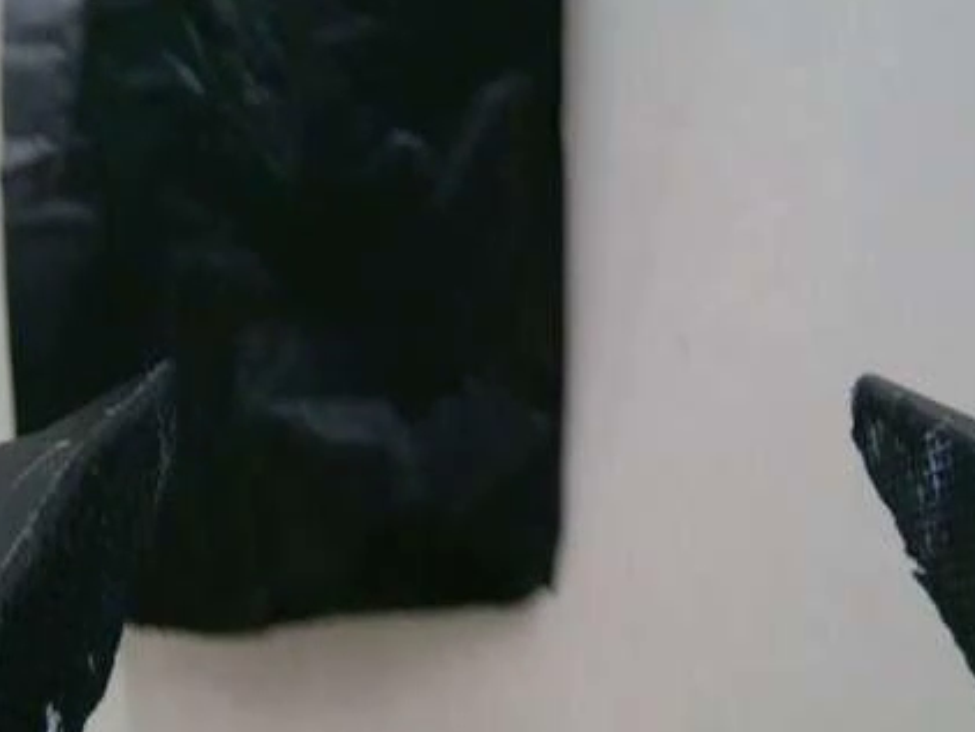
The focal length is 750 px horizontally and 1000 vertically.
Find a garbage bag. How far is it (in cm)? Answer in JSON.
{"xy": [283, 160], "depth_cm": 40.4}
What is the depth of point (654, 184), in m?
0.400
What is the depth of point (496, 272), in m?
0.403
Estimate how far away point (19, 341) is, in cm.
43.2
